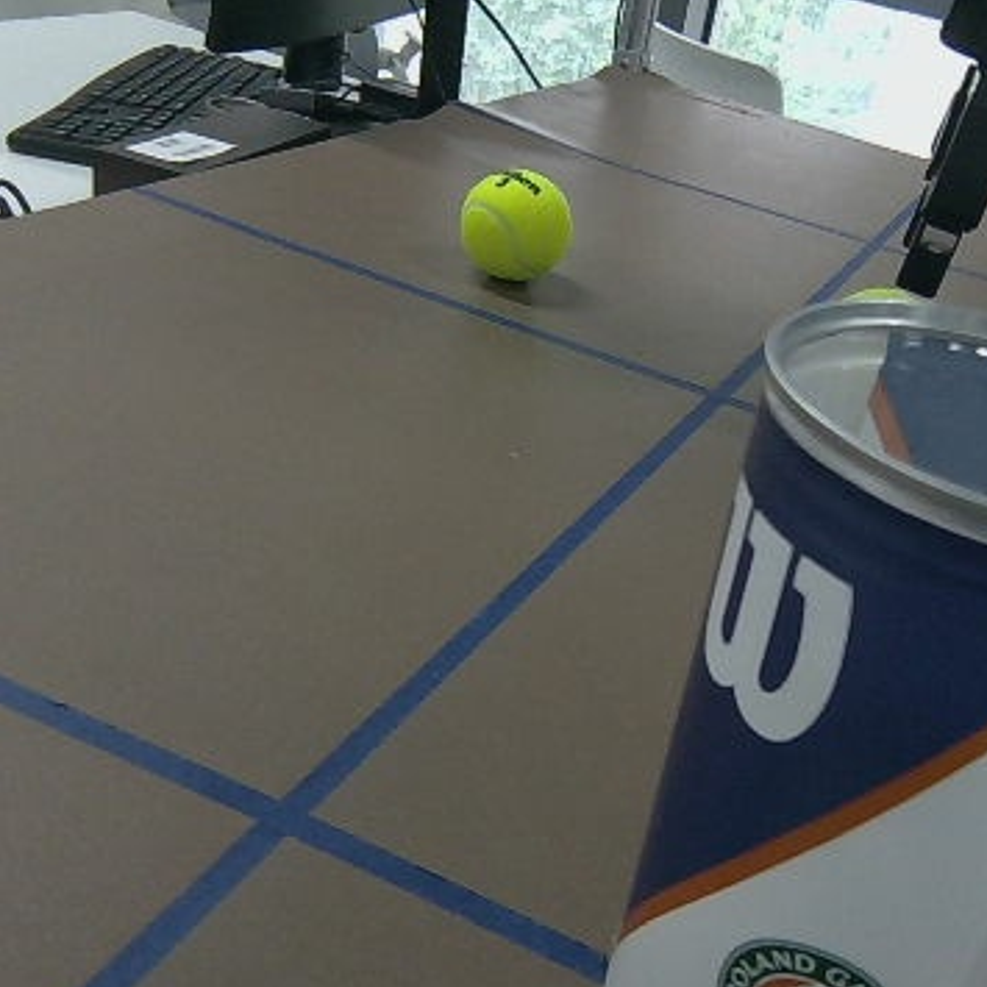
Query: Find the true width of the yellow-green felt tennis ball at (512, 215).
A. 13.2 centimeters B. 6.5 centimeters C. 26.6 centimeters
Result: B
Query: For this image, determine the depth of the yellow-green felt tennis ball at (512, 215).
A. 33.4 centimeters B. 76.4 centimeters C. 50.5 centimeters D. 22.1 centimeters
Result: B
